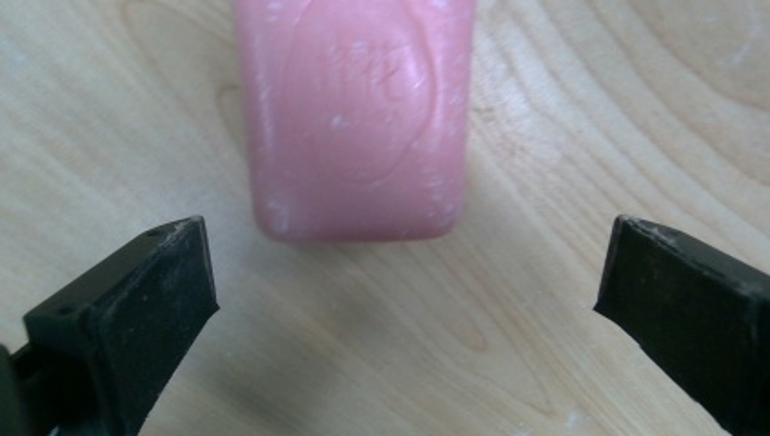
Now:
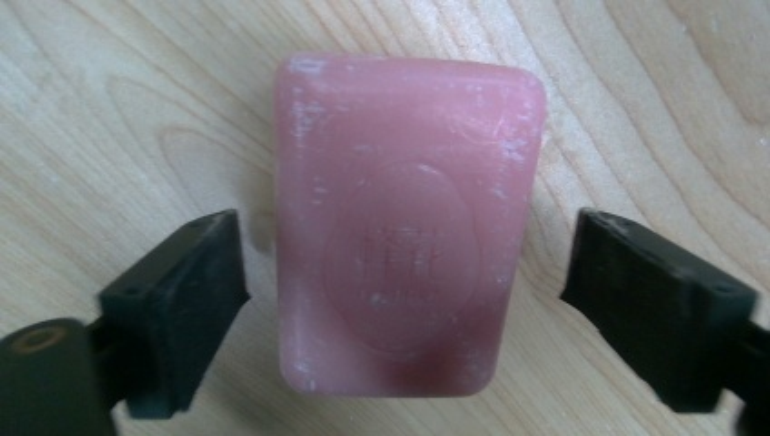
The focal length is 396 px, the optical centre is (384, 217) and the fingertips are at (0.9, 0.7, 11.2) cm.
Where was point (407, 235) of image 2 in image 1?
[360, 51]
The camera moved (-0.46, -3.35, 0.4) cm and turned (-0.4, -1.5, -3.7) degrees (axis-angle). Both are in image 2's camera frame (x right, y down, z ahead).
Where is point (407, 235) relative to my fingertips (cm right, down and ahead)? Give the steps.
In image 1: (360, 51)
Lens distortion: small
Corrected for the turn = (360, 51) rotated by (0.4, 1.5, 3.7) degrees = (381, 47)
Shift in y = 47 - 235 = -188 px
Pixels from centre = 47 - 217 = -170 px
Depth = (focal length * move down - pixels from centre * move ahead) / shift = (396 * (-3.35) - (-170) * 0.4) / (-188) = (-1326.6 - (-68)) / (-188) = -1258.6 / (-188) = 6.7 cm
Right of the camera = (x - centre x) * depth / focal length = (407 - 384) * 6.7 / 396 = 0.4 cm
Down from the camera = (y - centre y) * depth / focal length = (235 - 217) * 6.7 / 396 = 0.3 cm
From the fingertips = (right, down, depth) - fingertips = (0.4, 0.3, 6.7) - (0.9, 0.7, 11.2) = (-0.5, -0.4, -4.5) cm
Is that point where the fingertips would close? maybe
